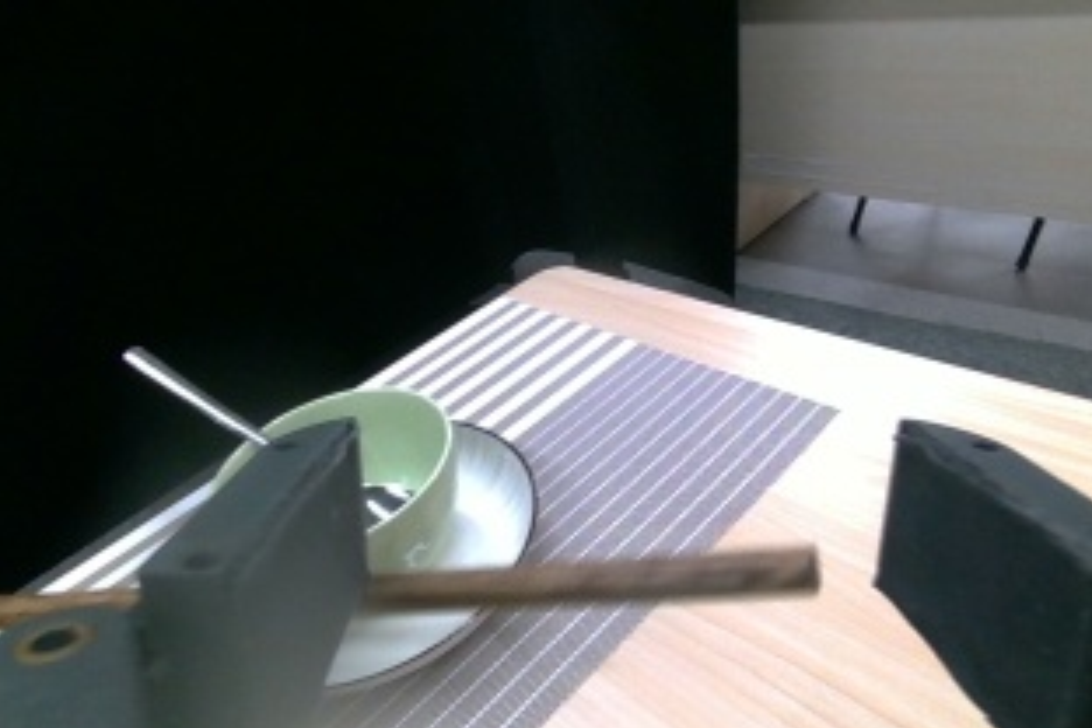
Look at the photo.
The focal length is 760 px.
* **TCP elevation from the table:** 20.9cm.
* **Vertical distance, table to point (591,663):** 0.0cm.
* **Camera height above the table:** 28.2cm.
